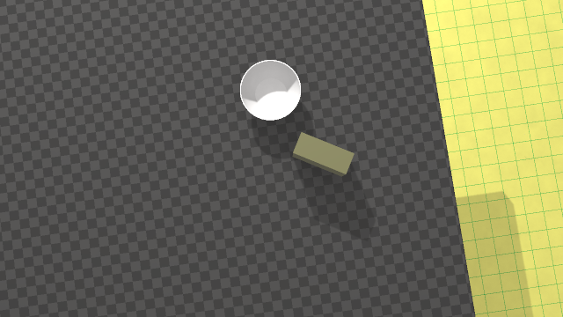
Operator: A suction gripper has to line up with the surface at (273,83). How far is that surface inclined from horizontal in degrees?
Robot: approx. 2 deg
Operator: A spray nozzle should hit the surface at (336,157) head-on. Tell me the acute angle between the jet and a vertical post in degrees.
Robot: approx. 0 deg
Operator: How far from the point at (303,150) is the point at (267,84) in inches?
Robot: approx. 4.9 inches
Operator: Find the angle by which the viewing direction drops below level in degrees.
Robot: approx. 85 deg
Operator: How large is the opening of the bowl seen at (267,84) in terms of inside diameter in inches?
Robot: approx. 3.3 inches
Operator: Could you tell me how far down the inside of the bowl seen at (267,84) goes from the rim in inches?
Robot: approx. 1.2 inches
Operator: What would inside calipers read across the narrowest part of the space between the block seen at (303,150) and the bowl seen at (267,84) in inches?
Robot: approx. 1.3 inches
